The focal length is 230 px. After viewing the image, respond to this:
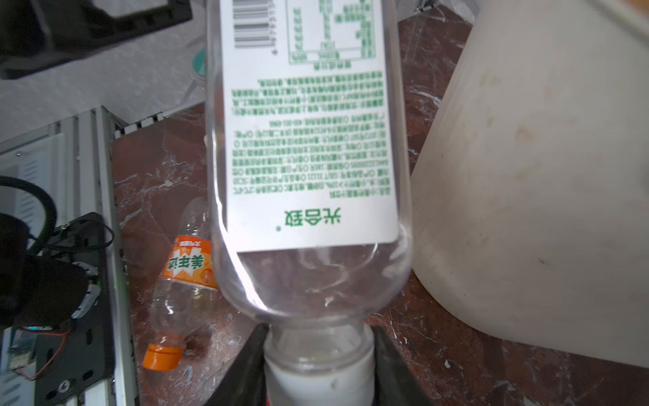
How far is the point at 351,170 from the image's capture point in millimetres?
73

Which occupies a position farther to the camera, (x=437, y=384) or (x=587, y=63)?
(x=437, y=384)

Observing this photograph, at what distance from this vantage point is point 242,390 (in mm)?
63

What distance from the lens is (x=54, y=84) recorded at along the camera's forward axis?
374 mm

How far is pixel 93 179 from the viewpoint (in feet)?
1.154

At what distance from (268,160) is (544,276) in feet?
0.464

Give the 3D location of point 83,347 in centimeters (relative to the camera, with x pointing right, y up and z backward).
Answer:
(-25.4, -14.6, -24.9)

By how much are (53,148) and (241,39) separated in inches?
20.54

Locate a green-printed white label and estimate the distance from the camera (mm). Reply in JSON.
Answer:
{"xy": [308, 140], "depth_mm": 73}

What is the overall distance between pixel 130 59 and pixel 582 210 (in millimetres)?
567

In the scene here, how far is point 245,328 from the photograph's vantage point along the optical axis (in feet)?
0.832

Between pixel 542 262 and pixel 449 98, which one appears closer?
pixel 542 262

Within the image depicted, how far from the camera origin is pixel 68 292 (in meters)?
0.245

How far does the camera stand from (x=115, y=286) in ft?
0.920

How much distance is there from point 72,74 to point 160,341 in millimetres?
438

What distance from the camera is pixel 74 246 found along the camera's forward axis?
0.294 metres

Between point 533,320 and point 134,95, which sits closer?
point 533,320

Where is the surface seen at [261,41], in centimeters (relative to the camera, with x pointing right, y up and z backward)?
(-1.8, 5.0, -7.4)
